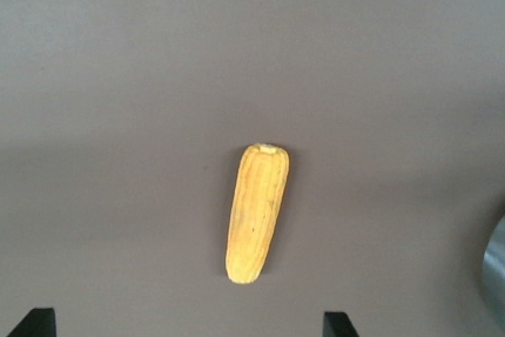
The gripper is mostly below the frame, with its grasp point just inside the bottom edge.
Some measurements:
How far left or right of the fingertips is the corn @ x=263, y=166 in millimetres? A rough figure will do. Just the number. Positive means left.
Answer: -53
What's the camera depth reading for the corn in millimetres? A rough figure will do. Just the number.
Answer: 452
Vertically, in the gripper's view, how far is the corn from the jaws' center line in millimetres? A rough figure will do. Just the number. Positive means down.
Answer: -17
